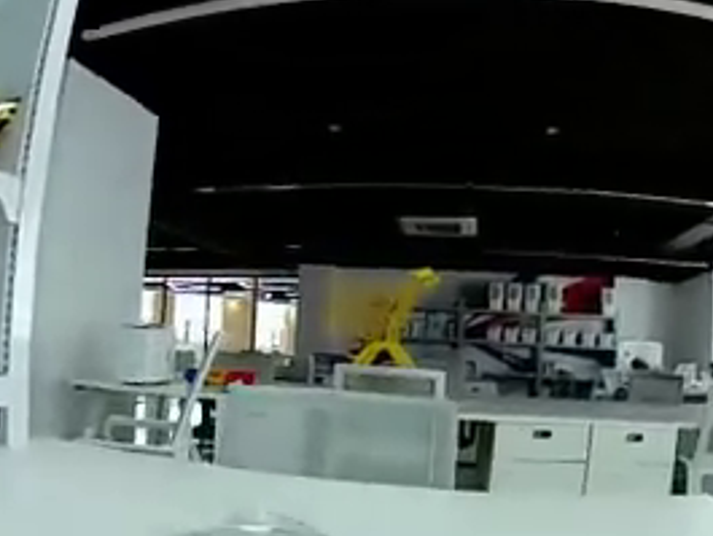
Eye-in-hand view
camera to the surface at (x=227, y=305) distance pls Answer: 4990 millimeters
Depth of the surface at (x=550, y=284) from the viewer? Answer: 5948 millimeters
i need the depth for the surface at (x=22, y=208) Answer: 963 millimeters
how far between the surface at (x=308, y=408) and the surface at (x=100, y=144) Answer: 2683 millimeters
